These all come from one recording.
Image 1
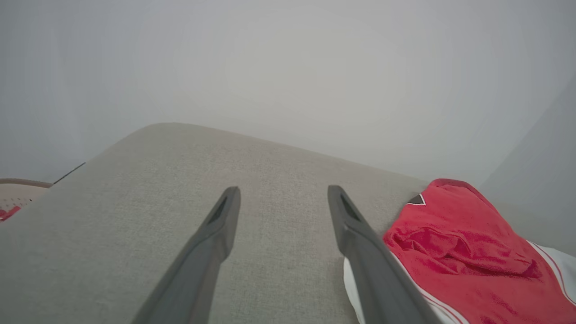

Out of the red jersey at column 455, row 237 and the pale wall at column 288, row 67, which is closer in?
The red jersey.
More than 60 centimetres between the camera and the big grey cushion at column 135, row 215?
no
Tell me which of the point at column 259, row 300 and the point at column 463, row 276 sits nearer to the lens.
The point at column 259, row 300 is nearer.
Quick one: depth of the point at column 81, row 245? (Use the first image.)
It's about 22.2 centimetres away.
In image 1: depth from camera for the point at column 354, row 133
Its depth is about 63.5 centimetres.
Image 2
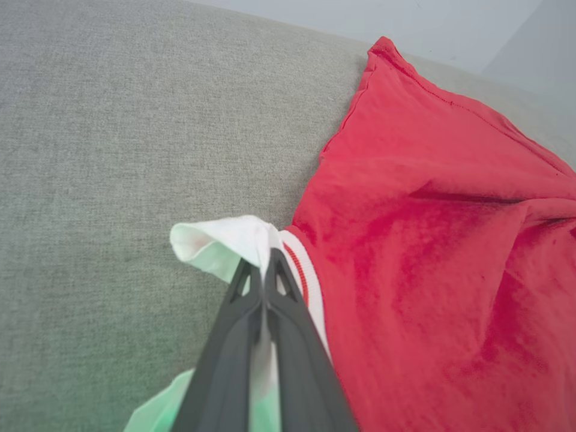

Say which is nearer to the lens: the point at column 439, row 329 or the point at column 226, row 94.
The closer one is the point at column 439, row 329.
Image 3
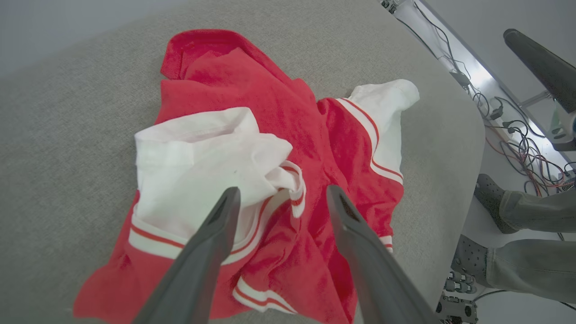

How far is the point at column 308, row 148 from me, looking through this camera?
Looks like 17.9 centimetres.
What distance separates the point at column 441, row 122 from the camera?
It's 34.9 centimetres away.
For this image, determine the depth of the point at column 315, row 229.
Estimated at 16.8 centimetres.
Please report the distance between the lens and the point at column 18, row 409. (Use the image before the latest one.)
Depth: 9.4 centimetres.
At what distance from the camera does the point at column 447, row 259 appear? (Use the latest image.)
It's roughly 27.7 centimetres from the lens.
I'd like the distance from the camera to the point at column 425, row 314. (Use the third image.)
That's 5.0 centimetres.
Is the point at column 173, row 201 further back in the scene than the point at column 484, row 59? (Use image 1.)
no
